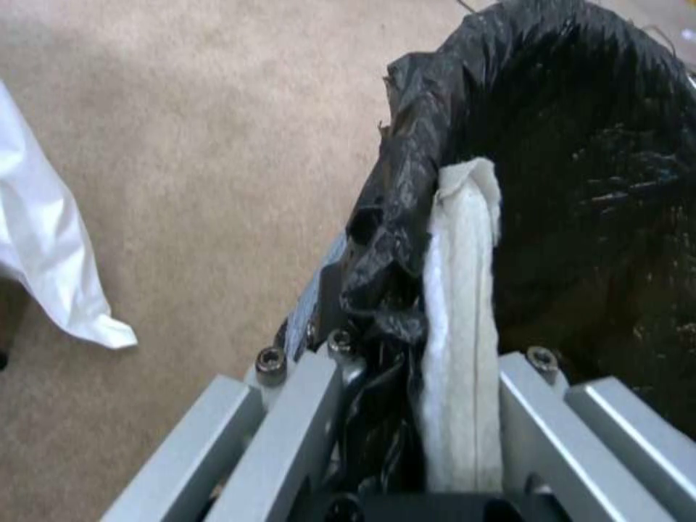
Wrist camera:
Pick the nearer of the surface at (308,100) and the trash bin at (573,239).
the trash bin at (573,239)
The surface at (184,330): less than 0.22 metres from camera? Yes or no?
no
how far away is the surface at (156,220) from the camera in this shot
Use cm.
56 centimetres
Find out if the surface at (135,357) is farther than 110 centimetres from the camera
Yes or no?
no
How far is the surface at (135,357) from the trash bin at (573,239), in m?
0.47 metres
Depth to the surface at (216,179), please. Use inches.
25 inches
